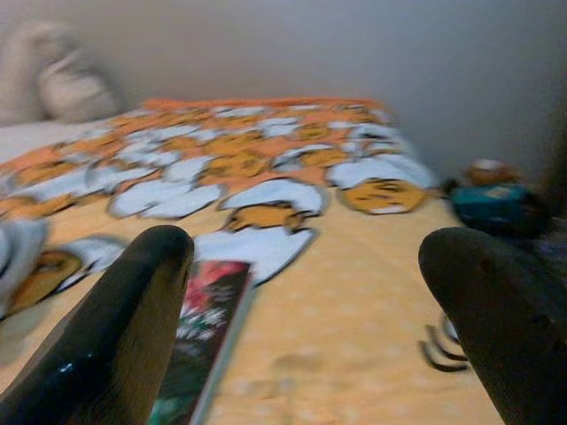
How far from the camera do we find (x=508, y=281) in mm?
69

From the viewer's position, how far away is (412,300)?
31.4 cm

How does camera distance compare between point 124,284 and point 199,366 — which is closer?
point 124,284

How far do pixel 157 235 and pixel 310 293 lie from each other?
9.84 inches

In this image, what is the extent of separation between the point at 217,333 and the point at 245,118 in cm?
84.8

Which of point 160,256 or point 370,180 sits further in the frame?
point 370,180

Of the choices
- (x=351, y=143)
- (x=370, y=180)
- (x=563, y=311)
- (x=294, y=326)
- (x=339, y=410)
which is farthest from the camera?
(x=351, y=143)

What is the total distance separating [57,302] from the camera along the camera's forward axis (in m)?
0.339

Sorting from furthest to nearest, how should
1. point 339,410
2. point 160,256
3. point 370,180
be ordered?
point 370,180, point 339,410, point 160,256

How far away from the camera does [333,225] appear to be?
0.437 metres

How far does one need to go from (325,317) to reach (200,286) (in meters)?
0.117

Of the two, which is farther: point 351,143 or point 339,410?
point 351,143

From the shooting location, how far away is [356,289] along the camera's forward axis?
0.328 m

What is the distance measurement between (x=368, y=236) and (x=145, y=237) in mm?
349

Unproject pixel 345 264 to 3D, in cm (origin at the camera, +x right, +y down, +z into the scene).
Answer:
(6.3, 5.7, 36.3)

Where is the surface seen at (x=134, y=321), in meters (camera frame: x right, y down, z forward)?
(-0.026, 0.020, 0.063)

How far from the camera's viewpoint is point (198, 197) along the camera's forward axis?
54.5 cm

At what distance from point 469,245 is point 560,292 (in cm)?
2.1

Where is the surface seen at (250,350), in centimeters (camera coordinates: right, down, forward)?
(-2.5, 10.7, 26.9)

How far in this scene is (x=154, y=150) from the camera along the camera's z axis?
799 mm

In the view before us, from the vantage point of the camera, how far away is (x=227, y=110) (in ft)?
3.815

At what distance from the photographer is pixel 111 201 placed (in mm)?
551

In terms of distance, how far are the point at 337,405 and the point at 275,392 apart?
0.041 meters
